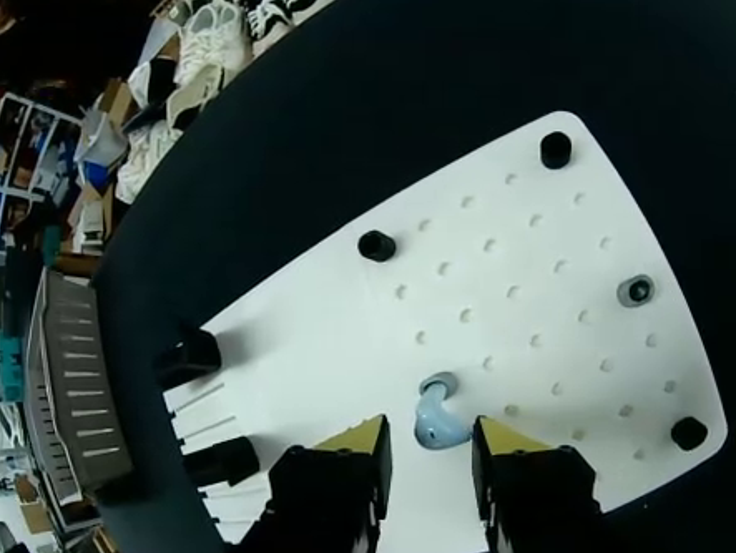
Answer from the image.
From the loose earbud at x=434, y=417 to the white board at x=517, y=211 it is 0.08 m.
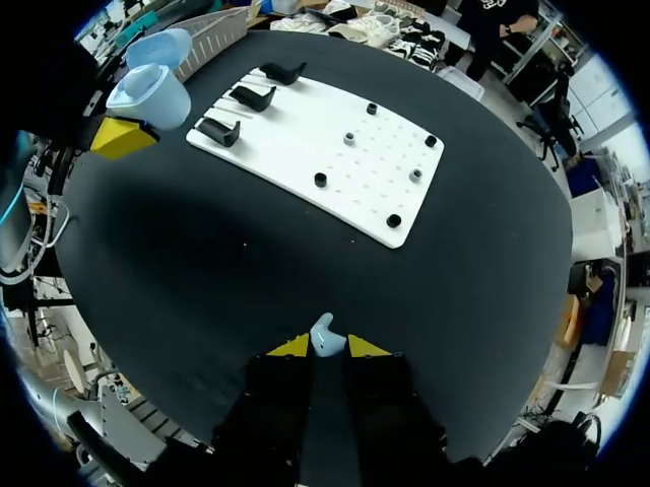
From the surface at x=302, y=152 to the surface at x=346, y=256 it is 0.12 m.
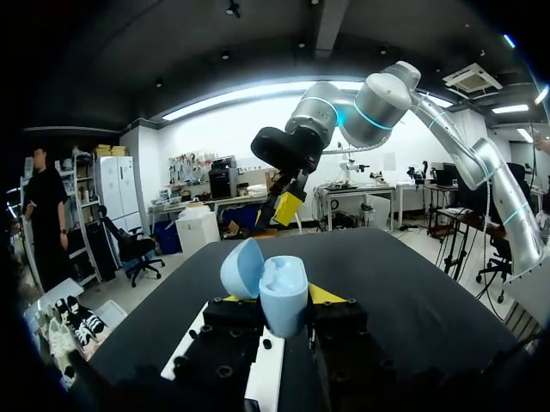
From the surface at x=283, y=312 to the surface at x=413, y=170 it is 3.20 m.
